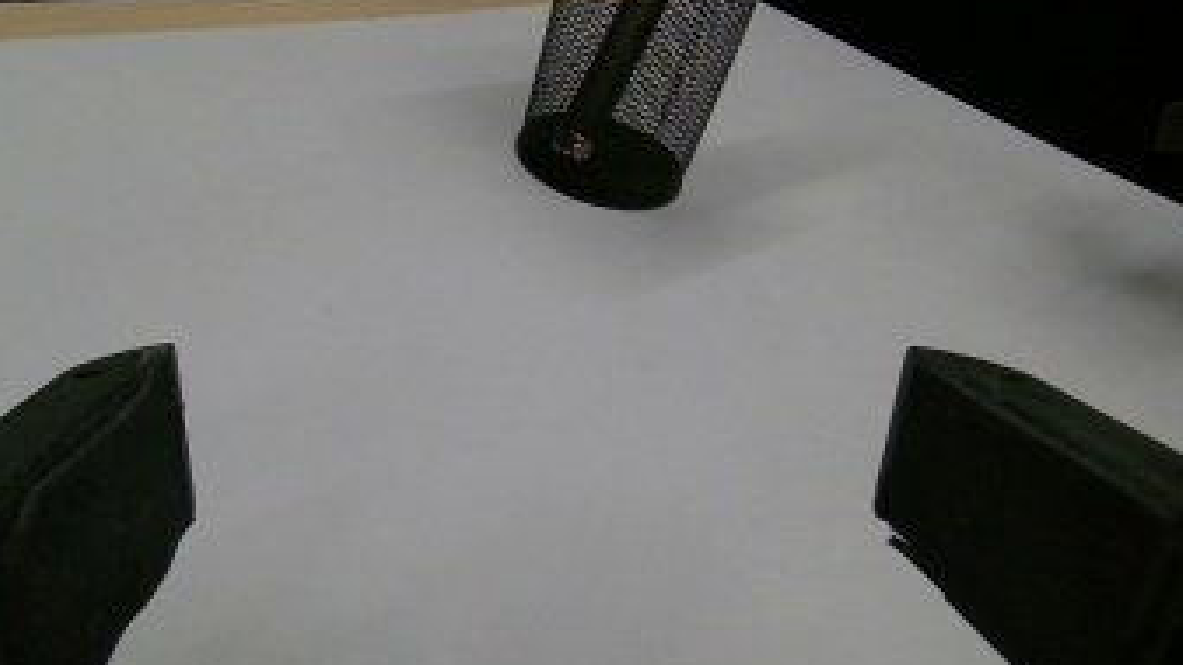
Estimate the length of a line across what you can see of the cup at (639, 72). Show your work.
Actual size ≈ 7.7 cm
Edges: (544, 48), (720, 93)
Size in the image = √((720 − 544)² + (93 − 48)²) = 182 px
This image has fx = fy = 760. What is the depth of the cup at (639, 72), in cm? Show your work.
Depth = focal length × actual size / size in the image = 760 × 7.7 / 182 = 32.2 cm
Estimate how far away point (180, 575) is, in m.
0.18
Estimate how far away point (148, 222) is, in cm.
27.1
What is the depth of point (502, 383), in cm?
24.8
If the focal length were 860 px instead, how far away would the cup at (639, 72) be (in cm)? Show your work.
Depth = focal length × actual size / size in the image = 860 × 7.7 / 182 = 36.4 cm
